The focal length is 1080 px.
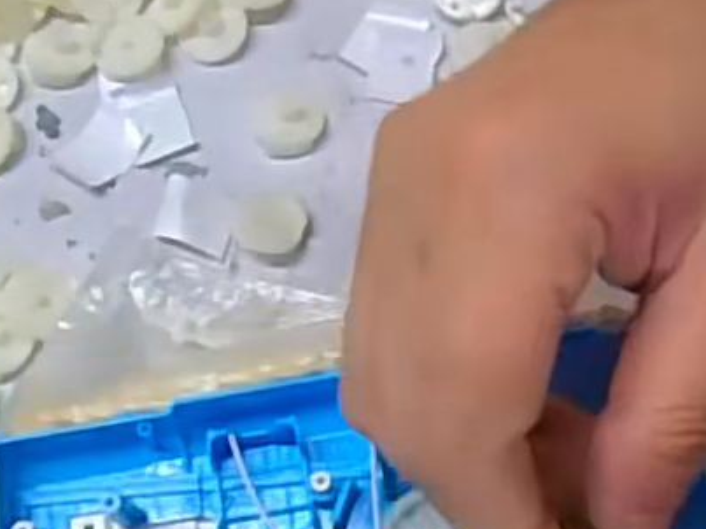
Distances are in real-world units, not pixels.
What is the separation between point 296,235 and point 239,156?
35 mm

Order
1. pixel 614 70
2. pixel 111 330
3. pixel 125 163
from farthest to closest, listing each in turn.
pixel 125 163, pixel 111 330, pixel 614 70

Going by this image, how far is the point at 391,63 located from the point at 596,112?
0.623ft

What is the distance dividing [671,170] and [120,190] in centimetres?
20.5

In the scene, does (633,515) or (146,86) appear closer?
(633,515)

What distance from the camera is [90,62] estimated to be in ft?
1.153

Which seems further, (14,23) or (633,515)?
(14,23)

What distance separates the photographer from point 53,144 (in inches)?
13.51

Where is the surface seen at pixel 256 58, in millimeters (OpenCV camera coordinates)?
(-31, -67, 356)

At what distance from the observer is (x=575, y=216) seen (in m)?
0.163

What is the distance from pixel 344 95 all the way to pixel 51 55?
3.79 inches

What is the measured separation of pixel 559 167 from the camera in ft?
0.536

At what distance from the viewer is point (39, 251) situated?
0.326 meters

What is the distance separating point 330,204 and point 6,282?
0.322 ft

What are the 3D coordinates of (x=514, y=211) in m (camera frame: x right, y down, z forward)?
(0.024, -0.008, 0.162)

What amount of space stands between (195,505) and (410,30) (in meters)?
0.175

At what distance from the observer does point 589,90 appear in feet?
0.555

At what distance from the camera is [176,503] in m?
0.256

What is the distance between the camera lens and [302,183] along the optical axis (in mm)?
333

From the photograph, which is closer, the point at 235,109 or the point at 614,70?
the point at 614,70

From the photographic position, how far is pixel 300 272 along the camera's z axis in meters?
0.318

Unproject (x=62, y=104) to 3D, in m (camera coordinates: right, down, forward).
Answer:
(-0.093, -0.051, 0.349)

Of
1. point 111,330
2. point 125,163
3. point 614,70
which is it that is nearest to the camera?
point 614,70
